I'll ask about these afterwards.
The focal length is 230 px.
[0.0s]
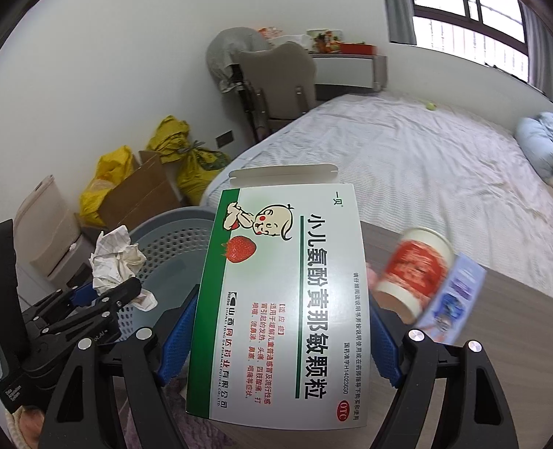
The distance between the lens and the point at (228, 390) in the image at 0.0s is 7.2 centimetres.
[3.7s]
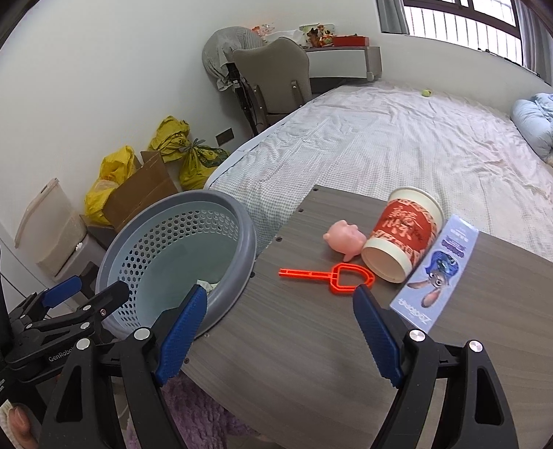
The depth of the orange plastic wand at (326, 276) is 21.8 centimetres.
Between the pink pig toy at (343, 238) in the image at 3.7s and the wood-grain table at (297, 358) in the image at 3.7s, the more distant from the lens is the pink pig toy.
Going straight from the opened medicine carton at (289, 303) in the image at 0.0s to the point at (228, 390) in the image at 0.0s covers 4.7 centimetres.
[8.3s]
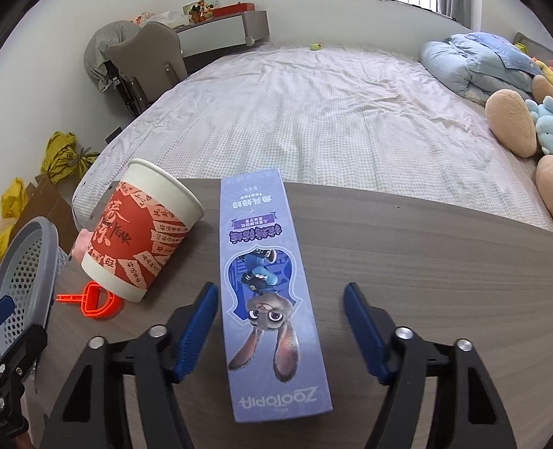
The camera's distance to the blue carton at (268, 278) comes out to 11.0 centimetres.
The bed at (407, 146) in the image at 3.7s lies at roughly 55.3 centimetres from the camera.
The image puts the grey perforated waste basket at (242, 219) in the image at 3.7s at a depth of 28.9 centimetres.
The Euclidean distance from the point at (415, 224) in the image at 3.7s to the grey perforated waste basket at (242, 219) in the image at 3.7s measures 20.4 centimetres.
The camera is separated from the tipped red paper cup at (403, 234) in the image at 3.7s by 18.0 centimetres.
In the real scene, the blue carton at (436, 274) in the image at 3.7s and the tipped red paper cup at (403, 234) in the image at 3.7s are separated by 5.2 centimetres, point to point.
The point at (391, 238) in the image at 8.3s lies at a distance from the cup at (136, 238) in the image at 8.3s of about 17.0 centimetres.
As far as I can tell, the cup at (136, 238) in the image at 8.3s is 11.6 centimetres from the camera.
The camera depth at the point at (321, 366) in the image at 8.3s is 8.3 centimetres.
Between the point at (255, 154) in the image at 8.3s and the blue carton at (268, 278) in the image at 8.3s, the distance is 30.6 centimetres.
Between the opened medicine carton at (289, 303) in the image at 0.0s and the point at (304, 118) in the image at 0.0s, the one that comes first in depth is the opened medicine carton at (289, 303) in the image at 0.0s.
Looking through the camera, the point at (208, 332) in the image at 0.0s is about 8.8 centimetres away.
